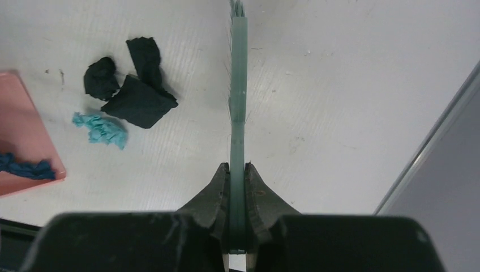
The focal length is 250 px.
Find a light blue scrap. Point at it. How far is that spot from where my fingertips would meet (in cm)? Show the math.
Where the fingertips would meet: pixel (238, 167), depth: about 14.9 cm
Light blue scrap: pixel (101, 129), depth: about 30.4 cm
Ahead = object depth - fingertip depth = 30.4 - 14.9 = 15.5 cm
Right of the fingertips: about -17.3 cm
Down from the fingertips: about -2.9 cm
Straight-line distance = sqrt(ahead^2 + right^2 + down^2) = sqrt(15.5^2 + (-17.3)^2 + (-2.9)^2) = 23.4 cm
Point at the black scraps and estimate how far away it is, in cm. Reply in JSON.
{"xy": [136, 85], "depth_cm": 28.0}
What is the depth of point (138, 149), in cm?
32.7
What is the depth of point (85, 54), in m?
0.279
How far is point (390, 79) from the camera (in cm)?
32.0
